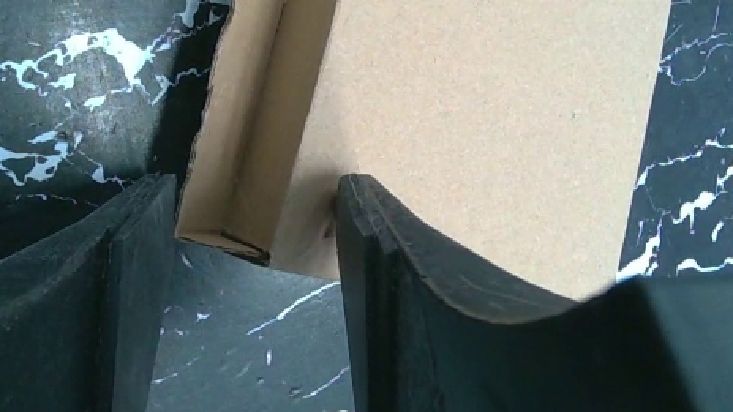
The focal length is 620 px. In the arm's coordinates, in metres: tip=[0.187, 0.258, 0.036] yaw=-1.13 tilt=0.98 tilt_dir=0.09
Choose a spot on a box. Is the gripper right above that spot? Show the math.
Box: pixel (446, 30)
Where the gripper would land: (251, 185)
Gap right in the image ≈ 0.051 m
Gap up in the image ≈ 0.040 m
Image right, in the arm's axes = (cos(yaw), sin(yaw)) = (cos(-1.13), sin(-1.13)) = (0.427, -0.904)
Image up, in the arm's axes = (-sin(yaw), cos(yaw)) = (0.904, 0.427)
Move = gap right × image right + gap up × image up = 0.051 × (0.427, -0.904) + 0.040 × (0.904, 0.427) = (0.058, -0.029) m
New position = tip + move = (0.187, 0.258) + (0.058, -0.029) = (0.245, 0.229) m
Distance to move = √(0.058² + (-0.029)²) = 0.065 m
Lined up (within 0.02 m)? 0.065 ≥ 0.02, so no
